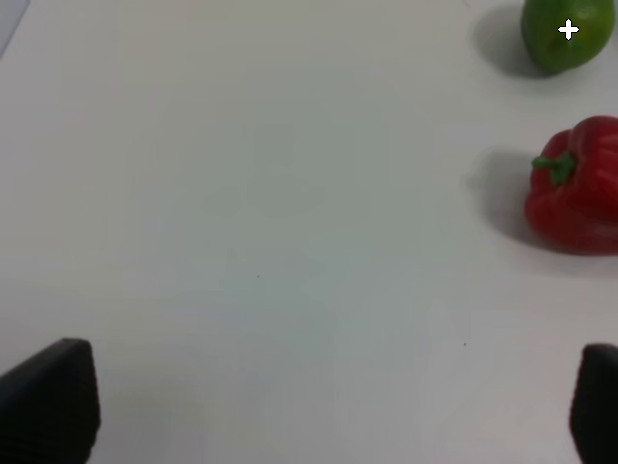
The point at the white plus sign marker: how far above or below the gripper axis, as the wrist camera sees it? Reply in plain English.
That's 46 millimetres up, gripper frame.
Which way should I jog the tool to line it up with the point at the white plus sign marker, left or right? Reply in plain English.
My answer: right.
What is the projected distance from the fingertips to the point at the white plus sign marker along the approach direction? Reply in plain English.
Estimated 337 millimetres.
